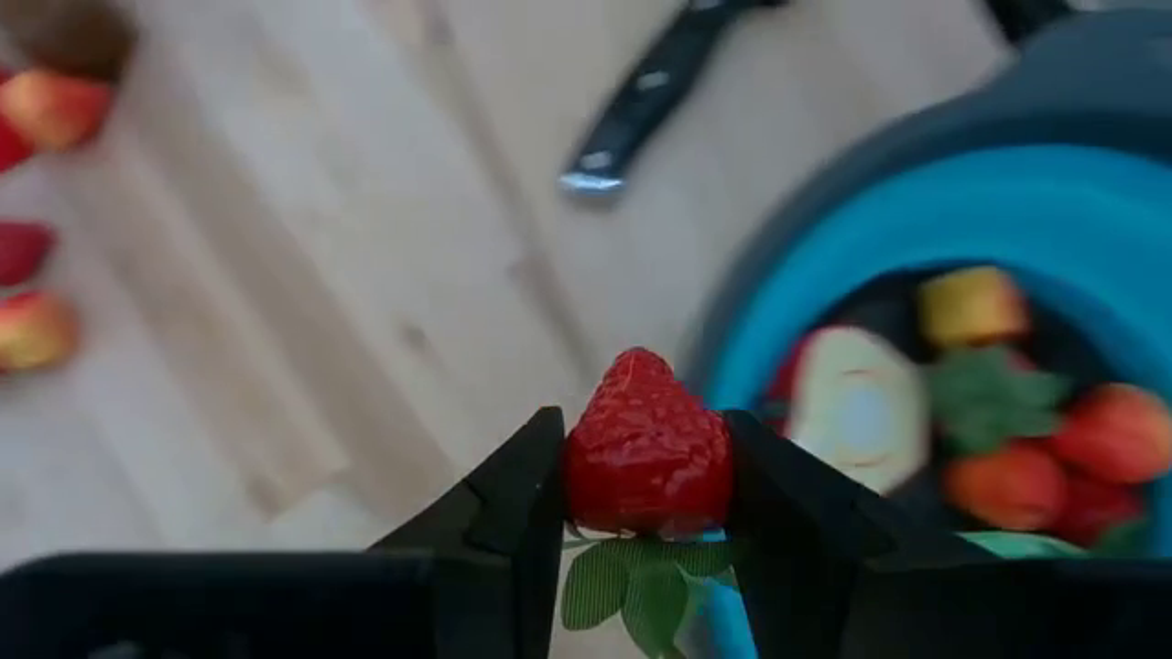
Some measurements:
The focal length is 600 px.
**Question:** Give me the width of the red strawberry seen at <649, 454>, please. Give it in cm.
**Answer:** 2.5 cm

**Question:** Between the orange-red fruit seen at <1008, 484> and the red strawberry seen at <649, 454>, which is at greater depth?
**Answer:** the orange-red fruit

